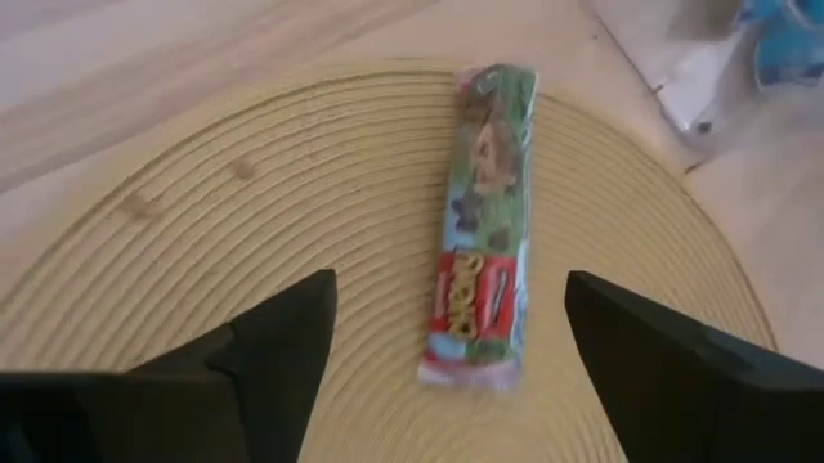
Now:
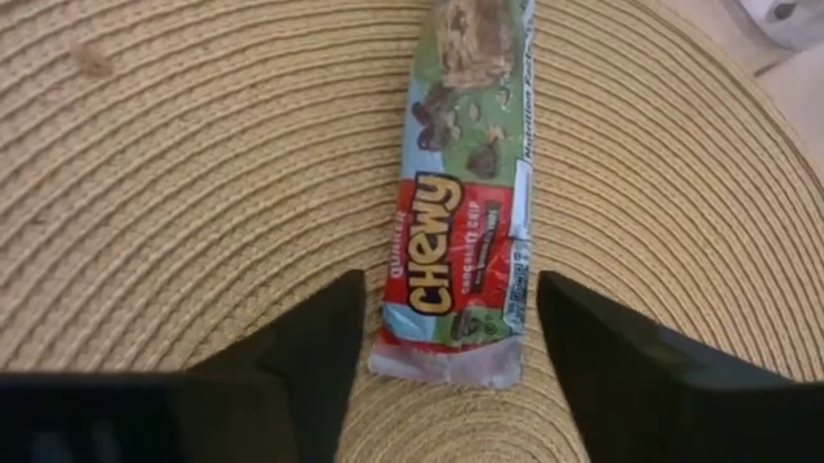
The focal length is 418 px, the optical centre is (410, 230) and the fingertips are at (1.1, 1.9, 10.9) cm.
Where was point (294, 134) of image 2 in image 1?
[370, 215]
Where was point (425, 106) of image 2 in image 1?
[461, 203]
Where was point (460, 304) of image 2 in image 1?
[483, 333]
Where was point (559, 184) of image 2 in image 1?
[547, 253]
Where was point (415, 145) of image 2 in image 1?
[453, 229]
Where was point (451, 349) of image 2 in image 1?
[475, 364]
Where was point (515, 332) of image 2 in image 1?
[517, 354]
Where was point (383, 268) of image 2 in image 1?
[427, 309]
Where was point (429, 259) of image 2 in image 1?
[462, 304]
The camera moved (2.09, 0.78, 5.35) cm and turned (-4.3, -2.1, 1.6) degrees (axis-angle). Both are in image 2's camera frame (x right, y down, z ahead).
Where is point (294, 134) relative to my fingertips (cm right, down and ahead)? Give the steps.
Match in image 1: (370, 215)
Lens distortion: small
Corrected for the turn = (370, 215) rotated by (4.3, 2.1, -1.6) degrees = (384, 184)
Shift in x = 384 - 294 = 90 px
Pixels from centre = 384 - 410 = -26 px
Depth = (focal length · move right - pixels from centre · move ahead) / shift = (418 · 2.09 - (-26) · 5.35) / 90 = (873.62 - (-139.1)) / 90 = 1012.72 / 90 = 11.3 cm
Right of the camera = (x - centre x) · depth / focal length = (294 - 410) · 11.3 / 418 = -3.1 cm
Down from the camera = (y - centre y) · depth / focal length = (134 - 230) · 11.3 / 418 = -2.6 cm
Offset = (right, down, depth) - fingertips = (-3.1, -2.6, 11.3) - (1.1, 1.9, 10.9) = (-4.2, -4.5, 0.4) cm
Between the fingers? no
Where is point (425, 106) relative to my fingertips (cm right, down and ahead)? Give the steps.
Match in image 1: (461, 203)
Lens distortion: small
Corrected for the turn = (461, 203) rotated by (4.3, 2.1, -1.6) degrees = (476, 169)
Shift in y = 169 - 106 = 63 px
Pixels from centre = 169 - 230 = -61 px
Depth = (focal length · move down - pixels from centre · move ahead) / shift = (418 · 0.78 - (-61) · 5.35) / 63 = (326.04 - (-326.35)) / 63 = 652.39 / 63 = 10.4 cm
Right of the camera = (x - centre x) · depth / focal length = (425 - 410) · 10.4 / 418 = 0.4 cm
Down from the camera = (y - centre y) · depth / focal length = (106 - 230) · 10.4 / 418 = -3.1 cm
Offset = (right, down, depth) - fingertips = (0.4, -3.1, 10.4) - (1.1, 1.9, 10.9) = (-0.7, -5.0, -0.5) cm
Between the fingers? no
